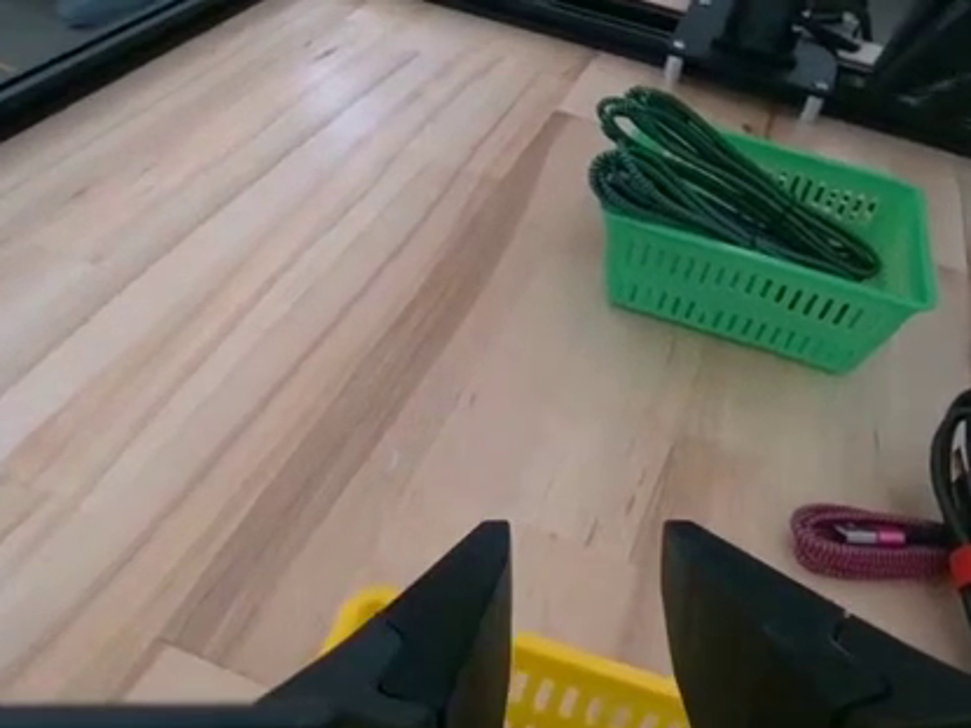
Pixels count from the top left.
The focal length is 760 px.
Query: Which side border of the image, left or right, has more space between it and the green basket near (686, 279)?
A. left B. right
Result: A. left
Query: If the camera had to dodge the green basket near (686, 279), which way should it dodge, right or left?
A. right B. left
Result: B. left
